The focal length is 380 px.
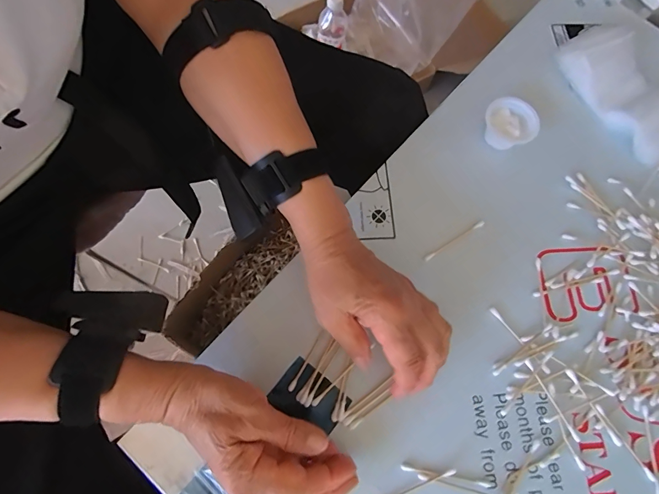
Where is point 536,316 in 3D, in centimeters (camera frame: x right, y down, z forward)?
(19.2, 6.4, 34.7)

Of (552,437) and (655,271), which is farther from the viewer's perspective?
(655,271)

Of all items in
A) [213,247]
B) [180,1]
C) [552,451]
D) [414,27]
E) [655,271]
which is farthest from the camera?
[414,27]

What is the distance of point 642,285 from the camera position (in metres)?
0.361

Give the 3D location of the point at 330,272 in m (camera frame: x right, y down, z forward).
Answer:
(0.001, 0.019, 0.276)

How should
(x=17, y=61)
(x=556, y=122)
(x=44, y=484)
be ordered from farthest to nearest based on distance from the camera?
1. (x=556, y=122)
2. (x=44, y=484)
3. (x=17, y=61)

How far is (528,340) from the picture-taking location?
339 mm

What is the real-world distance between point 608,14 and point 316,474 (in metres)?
0.603

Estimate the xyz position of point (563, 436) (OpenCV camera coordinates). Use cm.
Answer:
(19.7, 16.0, 31.6)

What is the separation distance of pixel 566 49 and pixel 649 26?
144mm

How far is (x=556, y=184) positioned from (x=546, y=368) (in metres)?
0.187

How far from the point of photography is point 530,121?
38.1 centimetres

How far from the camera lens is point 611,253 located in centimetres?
36.7

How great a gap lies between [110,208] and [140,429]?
0.712 ft

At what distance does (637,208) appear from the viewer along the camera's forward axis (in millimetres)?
377

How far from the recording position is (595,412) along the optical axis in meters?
0.323

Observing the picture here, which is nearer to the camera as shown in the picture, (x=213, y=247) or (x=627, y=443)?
(x=627, y=443)

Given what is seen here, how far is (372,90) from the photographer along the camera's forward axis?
428 mm

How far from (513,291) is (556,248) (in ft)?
0.218

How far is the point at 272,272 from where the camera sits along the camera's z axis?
74.9 cm

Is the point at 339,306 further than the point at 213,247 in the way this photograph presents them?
No

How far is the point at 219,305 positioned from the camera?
734mm

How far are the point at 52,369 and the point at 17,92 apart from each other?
156 mm
